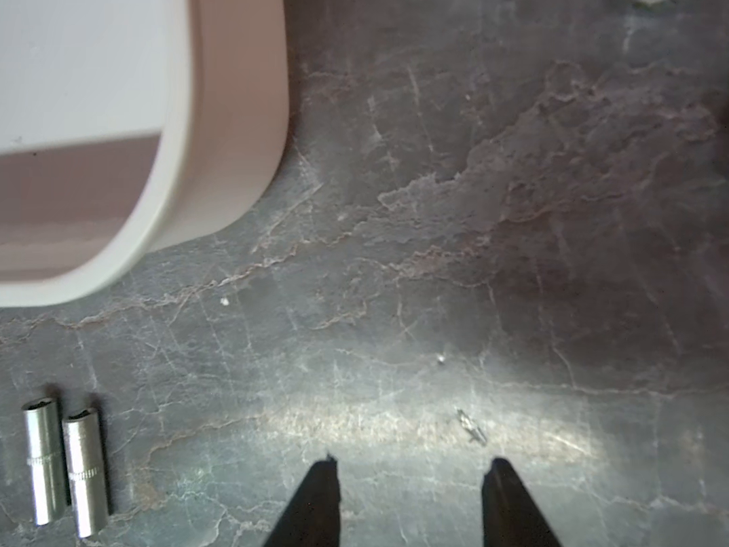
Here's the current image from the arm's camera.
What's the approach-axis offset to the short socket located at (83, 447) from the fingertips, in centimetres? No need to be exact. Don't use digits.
six centimetres
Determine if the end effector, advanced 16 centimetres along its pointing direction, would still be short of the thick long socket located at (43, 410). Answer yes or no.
no
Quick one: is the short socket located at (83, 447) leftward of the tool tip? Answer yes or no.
yes
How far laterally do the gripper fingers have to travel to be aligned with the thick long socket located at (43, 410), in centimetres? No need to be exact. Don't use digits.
left fifteen centimetres
